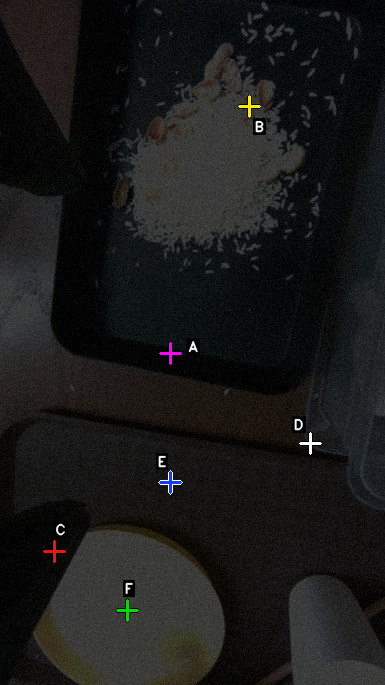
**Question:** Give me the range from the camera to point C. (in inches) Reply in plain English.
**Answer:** Close to 2.8 inches.

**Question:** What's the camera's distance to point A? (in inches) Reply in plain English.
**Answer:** Close to 11.2 inches.

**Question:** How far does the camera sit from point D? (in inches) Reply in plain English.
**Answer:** 11.2 inches or so.

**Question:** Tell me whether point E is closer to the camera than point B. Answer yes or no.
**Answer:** no

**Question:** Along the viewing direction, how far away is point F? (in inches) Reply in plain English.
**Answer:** It's roughly 13.3 inches from the lens.

